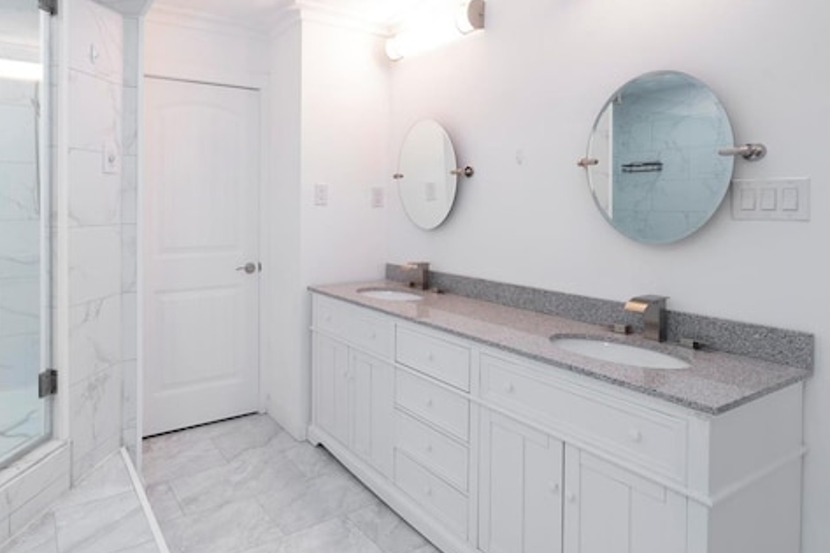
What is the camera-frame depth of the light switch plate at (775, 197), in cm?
160.5
